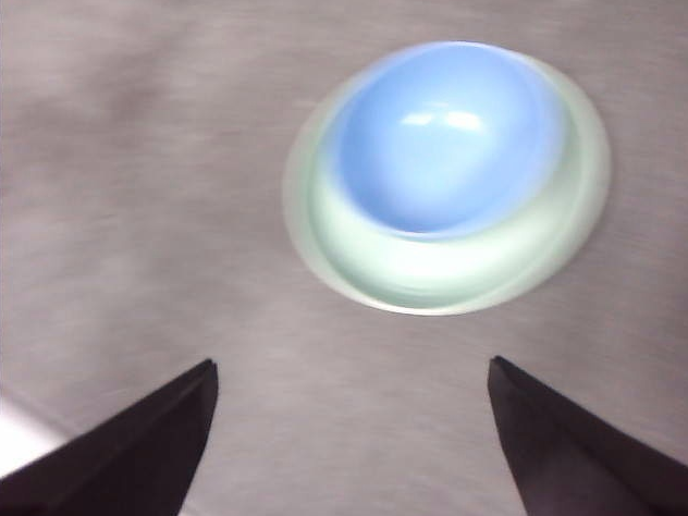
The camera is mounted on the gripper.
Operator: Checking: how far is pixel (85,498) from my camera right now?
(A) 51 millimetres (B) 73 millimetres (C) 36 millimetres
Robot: (B)
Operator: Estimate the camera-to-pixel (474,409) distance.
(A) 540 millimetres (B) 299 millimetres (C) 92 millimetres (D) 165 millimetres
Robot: (B)
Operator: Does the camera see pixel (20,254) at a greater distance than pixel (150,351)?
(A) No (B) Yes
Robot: (B)
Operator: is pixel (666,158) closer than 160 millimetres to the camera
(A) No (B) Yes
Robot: (A)
